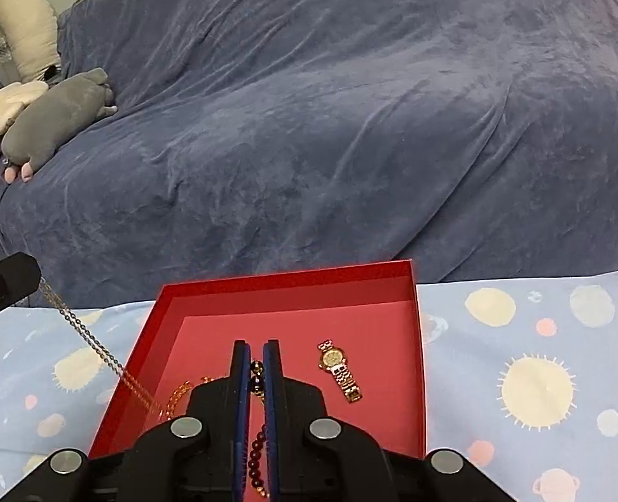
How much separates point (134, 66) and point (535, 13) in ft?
4.195

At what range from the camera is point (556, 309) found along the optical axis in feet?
0.975

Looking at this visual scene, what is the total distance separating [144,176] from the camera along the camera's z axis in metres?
0.805

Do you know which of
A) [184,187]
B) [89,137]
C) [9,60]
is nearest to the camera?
[184,187]

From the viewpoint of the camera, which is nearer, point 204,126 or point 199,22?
point 204,126

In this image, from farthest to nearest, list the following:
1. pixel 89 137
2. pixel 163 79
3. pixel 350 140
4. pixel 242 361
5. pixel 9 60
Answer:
pixel 9 60 → pixel 163 79 → pixel 89 137 → pixel 350 140 → pixel 242 361

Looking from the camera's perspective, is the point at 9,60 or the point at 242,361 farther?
the point at 9,60

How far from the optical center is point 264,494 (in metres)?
0.237

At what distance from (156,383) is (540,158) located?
719mm

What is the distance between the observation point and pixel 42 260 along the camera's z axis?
969mm

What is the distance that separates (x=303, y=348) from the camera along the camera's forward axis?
334 mm

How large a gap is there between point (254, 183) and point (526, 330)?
58.8cm

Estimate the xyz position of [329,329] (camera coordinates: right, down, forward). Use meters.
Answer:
(0.019, 0.069, 0.342)

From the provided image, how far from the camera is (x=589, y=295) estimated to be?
29.3 cm

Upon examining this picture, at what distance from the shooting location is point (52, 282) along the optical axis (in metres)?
1.008

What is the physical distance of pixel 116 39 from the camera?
1.160 m

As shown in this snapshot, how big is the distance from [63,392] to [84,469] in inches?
14.63

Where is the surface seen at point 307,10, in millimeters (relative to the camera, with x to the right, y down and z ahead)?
(15, -647, 915)

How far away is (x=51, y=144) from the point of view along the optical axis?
95.6 centimetres

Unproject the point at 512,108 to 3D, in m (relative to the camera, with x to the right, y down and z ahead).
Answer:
(0.390, -0.260, 0.629)

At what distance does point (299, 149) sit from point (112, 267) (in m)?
0.590

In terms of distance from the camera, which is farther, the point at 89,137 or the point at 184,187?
the point at 89,137

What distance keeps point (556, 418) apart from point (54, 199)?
3.582 feet
